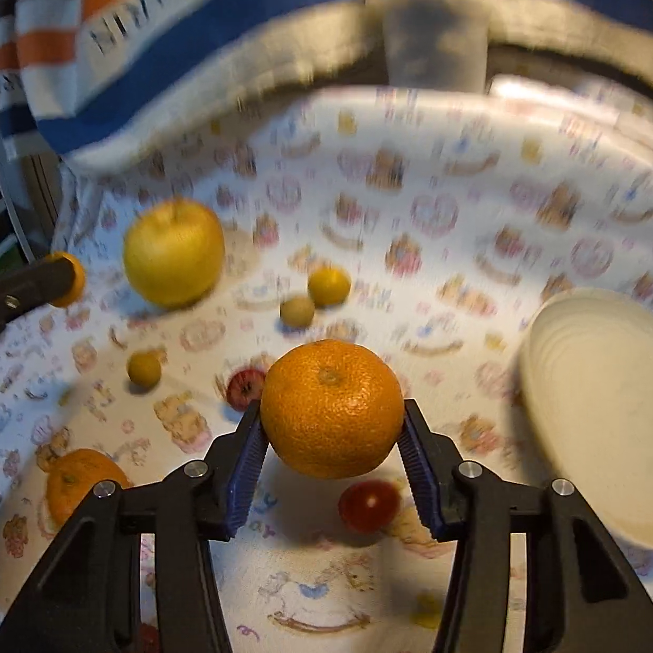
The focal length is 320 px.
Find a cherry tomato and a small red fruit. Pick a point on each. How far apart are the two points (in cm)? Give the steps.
Cherry tomato: at (368, 504), depth ~ 11.2 cm
Small red fruit: at (245, 387), depth ~ 16.0 cm
Difference across the image ~ 7.0 cm
Depth difference = 16.0 - 11.2 = 4.8 cm
Distance = sqrt(difference across the image**2 + depth difference**2) = sqrt(7.0**2 + 4.8**2) = 8.5 cm
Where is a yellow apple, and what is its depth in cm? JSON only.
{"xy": [173, 252], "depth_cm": 20.6}
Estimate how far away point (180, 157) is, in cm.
28.3
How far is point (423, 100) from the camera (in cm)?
17.6
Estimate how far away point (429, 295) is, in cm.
24.0
